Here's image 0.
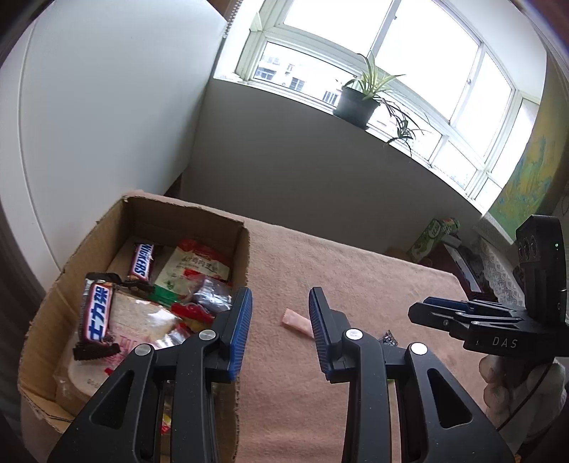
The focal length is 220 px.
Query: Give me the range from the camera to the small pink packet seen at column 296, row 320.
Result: 24.7 cm
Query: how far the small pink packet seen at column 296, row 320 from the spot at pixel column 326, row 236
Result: 72.2 cm
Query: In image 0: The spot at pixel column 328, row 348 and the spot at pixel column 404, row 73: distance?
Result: 177.1 cm
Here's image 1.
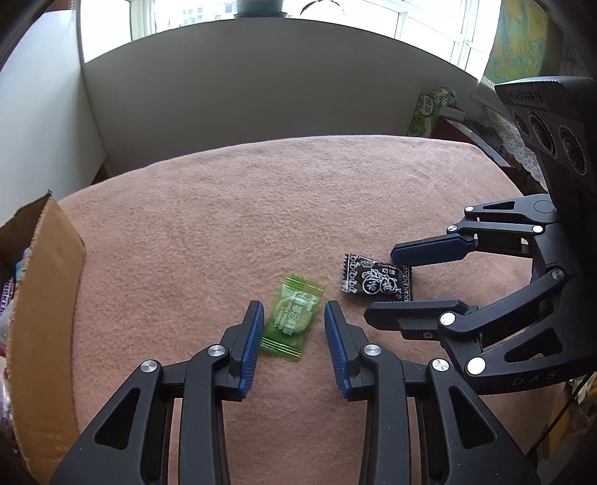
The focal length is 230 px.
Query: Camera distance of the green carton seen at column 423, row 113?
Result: 66.8 cm
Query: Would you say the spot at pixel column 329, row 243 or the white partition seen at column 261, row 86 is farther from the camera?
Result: the white partition seen at column 261, row 86
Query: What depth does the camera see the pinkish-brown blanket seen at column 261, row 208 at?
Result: 17.5 cm
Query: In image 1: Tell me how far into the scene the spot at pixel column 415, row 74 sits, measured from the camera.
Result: 56.9 cm
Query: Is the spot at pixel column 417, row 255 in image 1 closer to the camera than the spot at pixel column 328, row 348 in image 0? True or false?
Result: false
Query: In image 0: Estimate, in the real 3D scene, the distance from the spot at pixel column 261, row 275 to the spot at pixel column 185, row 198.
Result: 65.4 cm
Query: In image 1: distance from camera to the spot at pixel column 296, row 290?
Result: 13.4 cm
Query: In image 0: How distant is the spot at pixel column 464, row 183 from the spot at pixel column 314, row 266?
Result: 224.7 cm
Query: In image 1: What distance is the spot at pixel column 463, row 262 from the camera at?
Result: 15.7 cm
